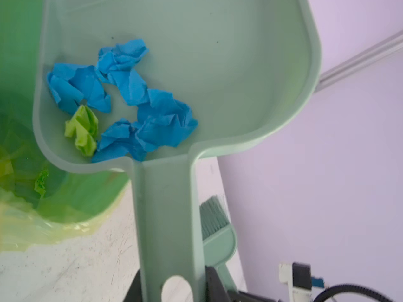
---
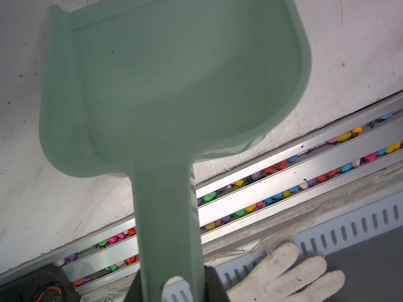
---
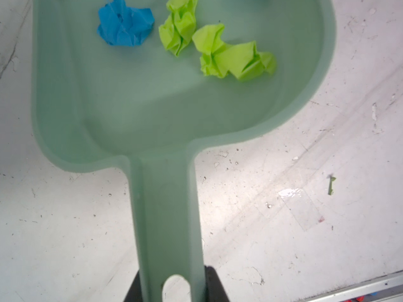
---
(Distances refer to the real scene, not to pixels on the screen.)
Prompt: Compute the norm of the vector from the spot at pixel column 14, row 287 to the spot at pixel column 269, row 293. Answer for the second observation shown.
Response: 27.6 cm

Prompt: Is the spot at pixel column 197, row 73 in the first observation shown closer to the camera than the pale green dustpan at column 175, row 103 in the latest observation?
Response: No

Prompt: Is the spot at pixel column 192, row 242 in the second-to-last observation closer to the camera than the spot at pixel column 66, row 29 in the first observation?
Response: Yes

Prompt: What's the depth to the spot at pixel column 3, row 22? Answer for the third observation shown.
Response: 15.7 cm

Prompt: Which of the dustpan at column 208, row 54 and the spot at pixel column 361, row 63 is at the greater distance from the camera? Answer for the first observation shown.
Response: The spot at pixel column 361, row 63

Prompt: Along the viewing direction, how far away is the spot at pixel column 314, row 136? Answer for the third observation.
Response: 18.1 cm

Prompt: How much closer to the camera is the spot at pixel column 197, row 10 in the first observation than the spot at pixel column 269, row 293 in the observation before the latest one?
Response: 8.1 cm

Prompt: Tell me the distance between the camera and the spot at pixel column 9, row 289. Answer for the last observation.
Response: 18.8 cm

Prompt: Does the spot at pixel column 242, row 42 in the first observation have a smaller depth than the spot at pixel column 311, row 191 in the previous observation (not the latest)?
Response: Yes

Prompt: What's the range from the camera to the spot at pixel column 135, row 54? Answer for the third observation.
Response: 14.2 cm

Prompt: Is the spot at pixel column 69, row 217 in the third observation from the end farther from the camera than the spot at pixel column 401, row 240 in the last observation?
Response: No

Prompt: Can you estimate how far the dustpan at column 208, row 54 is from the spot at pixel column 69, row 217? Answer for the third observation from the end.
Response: 15.3 cm

